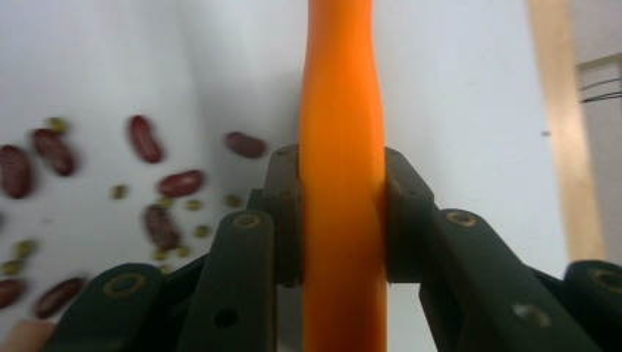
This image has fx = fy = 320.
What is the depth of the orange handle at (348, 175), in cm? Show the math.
Physical size ≈ 1.9 cm
Endpoints: (299, 176), (385, 175)
Size in the image = √((385 - 299)² + (176 - 175)²) = 86 px
Depth = focal length · physical size / size in the image = 320 · 1.9 / 86 = 7.1 cm
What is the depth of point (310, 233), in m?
0.070
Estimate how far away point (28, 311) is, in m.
0.098
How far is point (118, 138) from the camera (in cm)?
10.9
